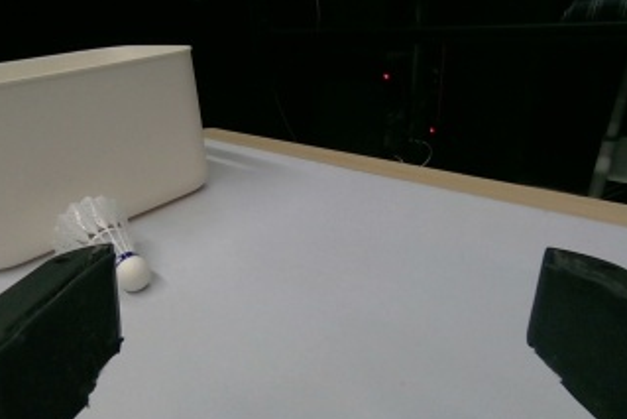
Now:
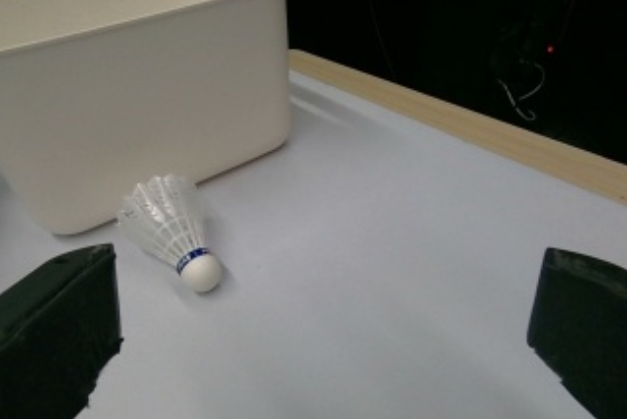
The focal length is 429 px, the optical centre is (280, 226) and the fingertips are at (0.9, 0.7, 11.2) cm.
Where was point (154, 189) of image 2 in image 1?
[86, 207]
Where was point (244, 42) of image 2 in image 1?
[159, 95]
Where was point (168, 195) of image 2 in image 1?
[99, 211]
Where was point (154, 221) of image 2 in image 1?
[86, 232]
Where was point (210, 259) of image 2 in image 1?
[138, 261]
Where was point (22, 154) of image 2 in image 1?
out of view
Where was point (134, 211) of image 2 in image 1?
[68, 226]
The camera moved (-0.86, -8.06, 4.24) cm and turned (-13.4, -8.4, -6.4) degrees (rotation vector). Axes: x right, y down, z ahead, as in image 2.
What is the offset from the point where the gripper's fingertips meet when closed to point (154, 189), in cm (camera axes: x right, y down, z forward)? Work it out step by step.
In image 1: (86, 207)
Lens distortion: small
Corrected for the turn = (86, 207) rotated by (13.4, 8.4, 6.4) degrees = (160, 89)
Parallax in y = 89 - 189 = -100 px
Pixels from centre = 89 - 226 = -137 px
Depth = (focal length · move down - pixels from centre · move ahead) / parallax = (429 · (-8.06) - (-137) · 4.24) / (-100) = (-3457.74 - (-580.88)) / (-100) = -2876.86 / (-100) = 28.8 cm
Right of the camera = (x - centre x) · depth / focal length = (154 - 280) · 28.8 / 429 = -8.5 cm
Down from the camera = (y - centre y) · depth / focal length = (189 - 226) · 28.8 / 429 = -2.5 cm
Offset = (right, down, depth) - fingertips = (-8.5, -2.5, 28.8) - (0.9, 0.7, 11.2) = (-9.4, -3.2, 17.6) cm
Between the fingers? no
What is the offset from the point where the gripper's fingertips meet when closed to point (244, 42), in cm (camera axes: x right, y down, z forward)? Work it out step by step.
In image 1: (159, 95)
Lens distortion: small
Corrected for the turn = (159, 95) rotated by (13.4, 8.4, 6.4) degrees = (238, -30)
Parallax in y = -30 - 42 = -72 px
Pixels from centre = -30 - 226 = -256 px
Depth = (focal length · move down - pixels from centre · move ahead) / parallax = (429 · (-8.06) - (-256) · 4.24) / (-72) = (-3457.74 - (-1085.44)) / (-72) = -2372.3 / (-72) = 32.9 cm
Right of the camera = (x - centre x) · depth / focal length = (244 - 280) · 32.9 / 429 = -2.8 cm
Down from the camera = (y - centre y) · depth / focal length = (42 - 226) · 32.9 / 429 = -14.1 cm
Offset = (right, down, depth) - fingertips = (-2.8, -14.1, 32.9) - (0.9, 0.7, 11.2) = (-3.7, -14.8, 21.7) cm
Between the fingers? no
